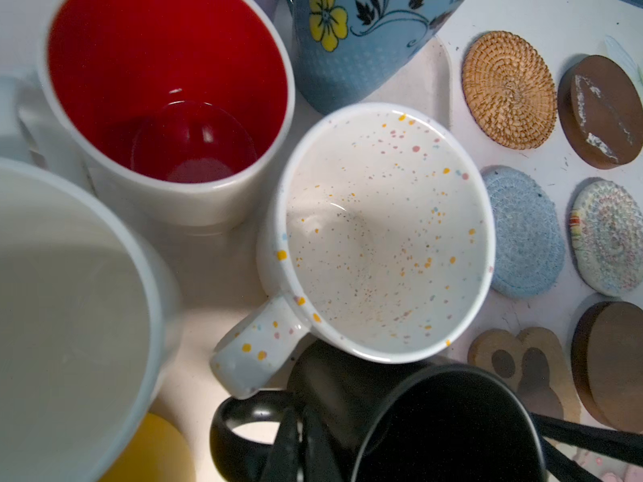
far object the spot at [230, 17] vs the spot at [41, 131]: the spot at [230, 17]
larger camera distance the spot at [614, 158] or the spot at [490, 310]: the spot at [614, 158]
camera range to the spot at [309, 425]: 0.078 m
the spot at [543, 349] depth: 0.241 m
camera-to-spot at [56, 39] distance: 0.089 m
straight-line distance the spot at [309, 425] to the spot at [41, 131]: 0.119 m
